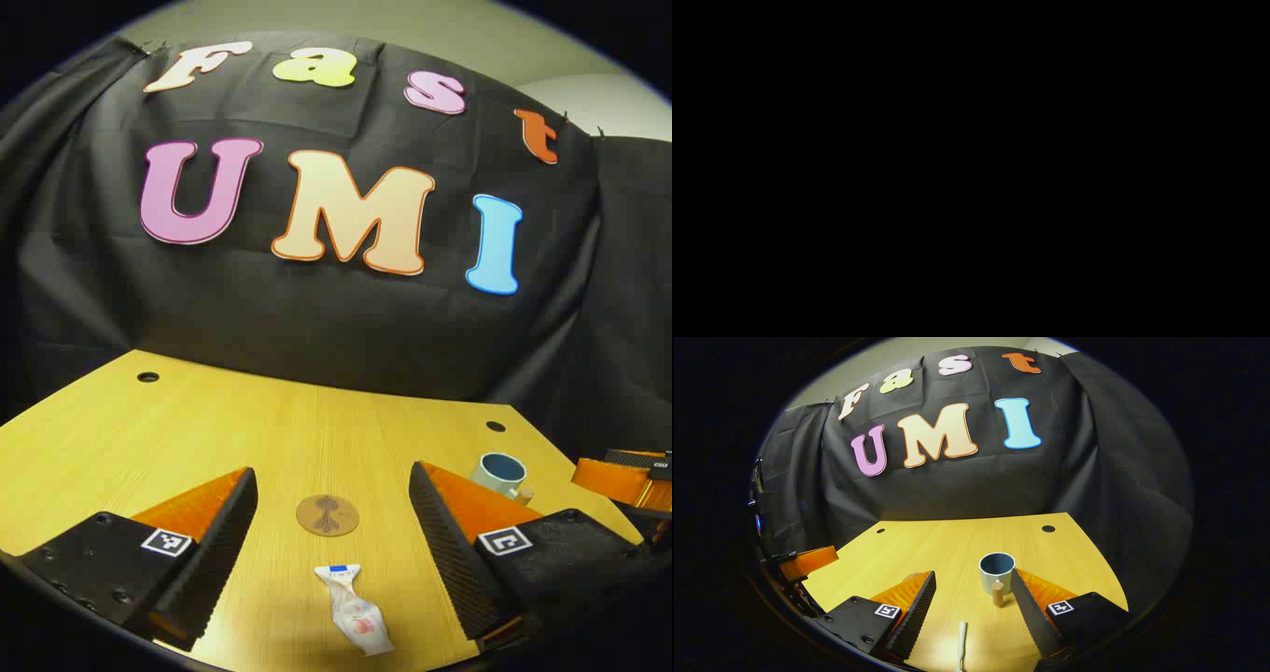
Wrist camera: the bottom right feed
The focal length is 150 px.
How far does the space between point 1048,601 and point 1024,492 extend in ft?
2.141

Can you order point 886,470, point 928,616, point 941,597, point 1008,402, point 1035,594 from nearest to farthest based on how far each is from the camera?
point 1035,594 < point 928,616 < point 941,597 < point 1008,402 < point 886,470

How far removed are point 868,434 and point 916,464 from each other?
38.2 cm

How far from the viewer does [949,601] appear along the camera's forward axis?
292 millimetres

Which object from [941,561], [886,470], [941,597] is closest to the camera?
[941,597]

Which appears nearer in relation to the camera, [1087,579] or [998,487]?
[1087,579]

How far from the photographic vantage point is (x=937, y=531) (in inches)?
26.46

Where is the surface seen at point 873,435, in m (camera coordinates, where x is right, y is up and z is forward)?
(-0.536, 0.448, 0.577)

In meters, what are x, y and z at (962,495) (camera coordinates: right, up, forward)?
(-0.044, 0.075, 0.722)

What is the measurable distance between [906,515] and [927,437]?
50.5 cm

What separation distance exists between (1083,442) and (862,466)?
1.202m

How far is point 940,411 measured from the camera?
0.564 metres

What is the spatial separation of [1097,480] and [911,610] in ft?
2.980

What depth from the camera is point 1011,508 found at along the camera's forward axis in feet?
2.352

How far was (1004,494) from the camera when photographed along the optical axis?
69.3cm

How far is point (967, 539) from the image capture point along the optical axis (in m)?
0.568

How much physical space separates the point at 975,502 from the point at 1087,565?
572 millimetres

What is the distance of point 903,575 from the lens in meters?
0.386

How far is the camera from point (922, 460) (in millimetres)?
667

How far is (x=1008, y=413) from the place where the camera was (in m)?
0.548

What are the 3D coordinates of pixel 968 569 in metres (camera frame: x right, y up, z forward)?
(-0.011, -0.202, 0.402)

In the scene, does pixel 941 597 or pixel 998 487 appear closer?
pixel 941 597

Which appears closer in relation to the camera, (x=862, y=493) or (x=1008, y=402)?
(x=1008, y=402)
